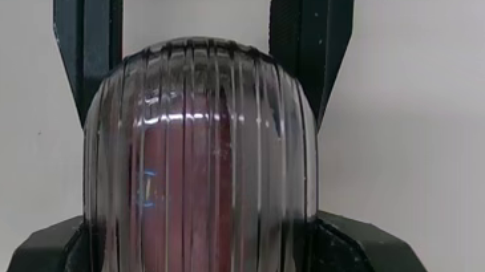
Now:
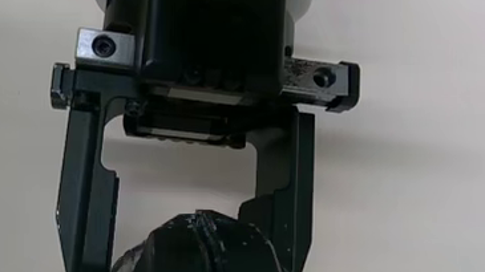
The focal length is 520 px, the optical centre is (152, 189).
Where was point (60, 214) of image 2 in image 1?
[57, 26]
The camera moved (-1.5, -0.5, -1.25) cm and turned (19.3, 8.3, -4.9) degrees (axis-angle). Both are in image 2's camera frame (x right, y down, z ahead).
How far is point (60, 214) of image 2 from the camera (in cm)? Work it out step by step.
Same point in image 1: (57, 26)
Lens distortion: small
Corrected for the turn = (57, 26) rotated by (-19.3, -8.3, 4.9) degrees = (-10, 193)
Parallax in x = -10 - 60 = -70 px
Pixels from centre = -10 - 152 = -162 px
Depth = (focal length * move right - pixels from centre * move ahead) / parallax = (520 * (-1.5) - (-162) * (-1.25)) / (-70) = (-780 - 202.5) / (-70) = -982.5 / (-70) = 14.0 cm
